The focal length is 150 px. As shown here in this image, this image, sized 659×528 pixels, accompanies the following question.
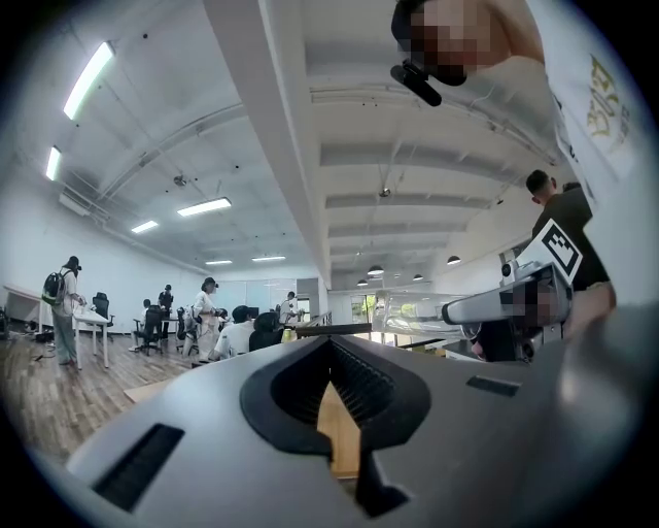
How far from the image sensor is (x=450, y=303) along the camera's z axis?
0.138 m

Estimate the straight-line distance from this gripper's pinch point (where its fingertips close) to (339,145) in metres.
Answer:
2.896

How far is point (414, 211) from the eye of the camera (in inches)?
157.99

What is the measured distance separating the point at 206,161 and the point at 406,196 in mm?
4416

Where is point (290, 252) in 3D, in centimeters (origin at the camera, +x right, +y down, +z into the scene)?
(-134.1, -35.5, 568.1)

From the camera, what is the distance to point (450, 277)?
16.363 ft

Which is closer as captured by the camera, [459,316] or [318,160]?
[459,316]

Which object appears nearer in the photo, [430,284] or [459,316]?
[459,316]

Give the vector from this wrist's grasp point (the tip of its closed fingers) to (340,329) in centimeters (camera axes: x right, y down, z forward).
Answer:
(10.0, 50.0, 110.0)

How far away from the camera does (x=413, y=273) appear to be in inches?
229.12

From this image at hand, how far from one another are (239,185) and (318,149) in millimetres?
1820

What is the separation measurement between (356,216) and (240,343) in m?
3.965

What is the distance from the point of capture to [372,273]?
4.589 meters

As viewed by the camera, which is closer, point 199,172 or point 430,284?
point 199,172

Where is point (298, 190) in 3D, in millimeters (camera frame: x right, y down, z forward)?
(-252, -622, 1277)

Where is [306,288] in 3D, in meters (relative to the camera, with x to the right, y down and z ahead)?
(-0.730, 0.933, 5.406)

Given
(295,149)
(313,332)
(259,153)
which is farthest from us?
(259,153)

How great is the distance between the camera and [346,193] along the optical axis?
11.236ft

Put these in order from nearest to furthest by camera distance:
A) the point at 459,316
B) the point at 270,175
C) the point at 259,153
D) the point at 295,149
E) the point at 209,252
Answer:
1. the point at 459,316
2. the point at 295,149
3. the point at 259,153
4. the point at 270,175
5. the point at 209,252

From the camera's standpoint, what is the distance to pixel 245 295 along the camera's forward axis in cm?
516.8

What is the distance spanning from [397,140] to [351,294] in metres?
4.672

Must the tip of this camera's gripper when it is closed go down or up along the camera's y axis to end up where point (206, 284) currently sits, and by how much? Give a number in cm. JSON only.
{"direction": "down", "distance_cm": 33.1}

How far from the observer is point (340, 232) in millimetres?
4810

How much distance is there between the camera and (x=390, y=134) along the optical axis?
197.3cm

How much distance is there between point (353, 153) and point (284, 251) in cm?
412.1

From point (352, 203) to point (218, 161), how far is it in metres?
2.961

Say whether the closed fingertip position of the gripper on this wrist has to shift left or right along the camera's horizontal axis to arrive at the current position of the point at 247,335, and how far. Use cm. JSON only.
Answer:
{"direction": "left", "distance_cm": 72.1}
